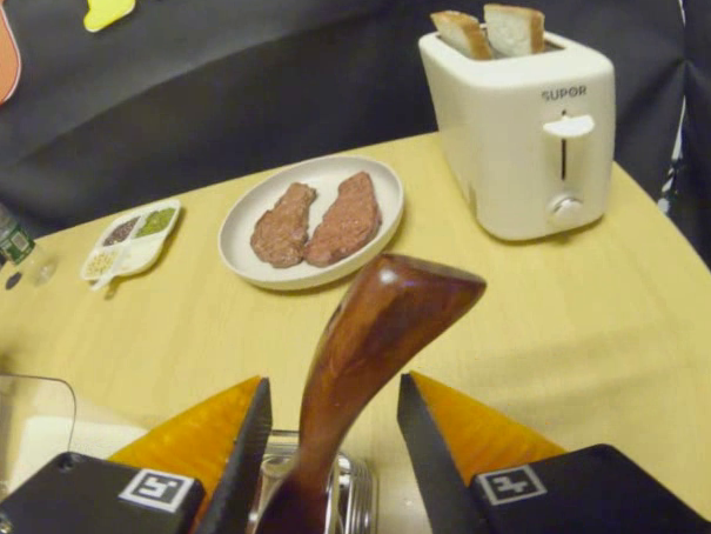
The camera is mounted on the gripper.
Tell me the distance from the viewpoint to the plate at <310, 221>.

16.0 inches

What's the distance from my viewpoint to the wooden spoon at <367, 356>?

3.9 inches

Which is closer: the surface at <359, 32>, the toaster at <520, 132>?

The toaster at <520, 132>

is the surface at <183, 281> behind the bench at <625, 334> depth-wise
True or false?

True

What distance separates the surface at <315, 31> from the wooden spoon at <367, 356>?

24.0 inches

